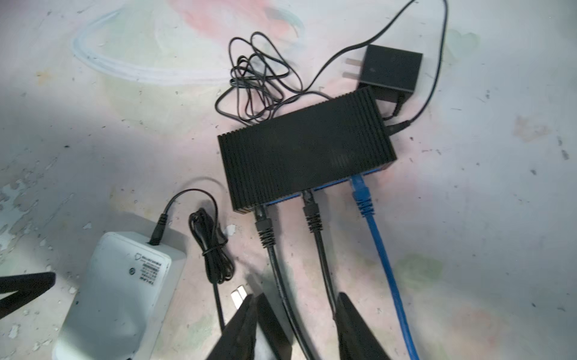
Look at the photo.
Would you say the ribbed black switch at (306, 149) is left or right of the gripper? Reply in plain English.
Relative to my fingers, the ribbed black switch at (306, 149) is on my right.
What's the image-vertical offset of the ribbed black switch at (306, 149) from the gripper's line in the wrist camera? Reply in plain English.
The up/down move of the end effector in its own frame that lines it up with the ribbed black switch at (306, 149) is 3.8 cm up.
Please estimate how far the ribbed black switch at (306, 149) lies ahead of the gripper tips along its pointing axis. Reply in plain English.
The gripper's remaining advance to be level with the ribbed black switch at (306, 149) is 10.5 cm.
